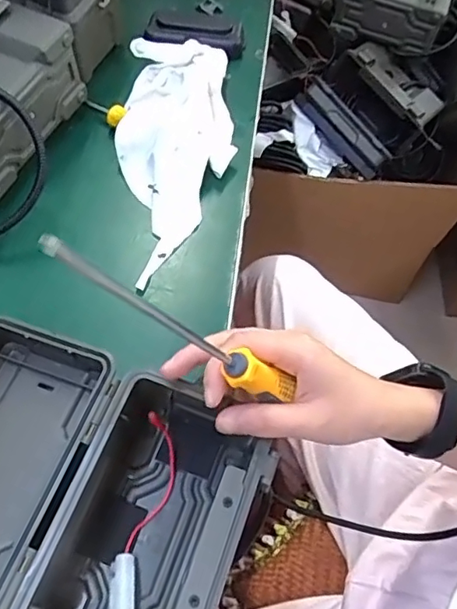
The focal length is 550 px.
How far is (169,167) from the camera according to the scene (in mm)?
498

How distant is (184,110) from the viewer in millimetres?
515

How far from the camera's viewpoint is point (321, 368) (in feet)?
1.098

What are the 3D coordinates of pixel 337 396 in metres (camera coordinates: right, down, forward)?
(0.067, 0.056, 0.337)

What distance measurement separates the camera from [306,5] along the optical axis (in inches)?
35.86

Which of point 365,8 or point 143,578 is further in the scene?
point 365,8

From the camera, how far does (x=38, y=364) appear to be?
383 mm

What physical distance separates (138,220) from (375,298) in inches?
31.64

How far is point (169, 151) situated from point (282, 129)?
1.174ft

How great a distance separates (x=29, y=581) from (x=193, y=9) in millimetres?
598

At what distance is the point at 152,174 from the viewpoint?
0.500 meters

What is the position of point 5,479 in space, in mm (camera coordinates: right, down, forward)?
(-143, 111, 355)

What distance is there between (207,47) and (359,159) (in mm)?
337

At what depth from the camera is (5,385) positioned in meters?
0.379

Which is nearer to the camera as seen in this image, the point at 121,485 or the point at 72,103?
the point at 121,485

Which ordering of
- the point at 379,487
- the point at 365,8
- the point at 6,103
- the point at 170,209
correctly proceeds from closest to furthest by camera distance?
1. the point at 6,103
2. the point at 170,209
3. the point at 379,487
4. the point at 365,8

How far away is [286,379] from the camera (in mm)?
342

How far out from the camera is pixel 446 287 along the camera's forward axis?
114.1cm

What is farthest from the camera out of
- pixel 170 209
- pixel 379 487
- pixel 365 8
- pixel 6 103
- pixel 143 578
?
pixel 365 8

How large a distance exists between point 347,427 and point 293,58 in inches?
27.82

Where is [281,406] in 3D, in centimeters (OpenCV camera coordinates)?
(3.2, 6.2, 33.3)

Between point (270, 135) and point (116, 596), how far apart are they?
648 mm

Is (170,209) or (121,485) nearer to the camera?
(121,485)
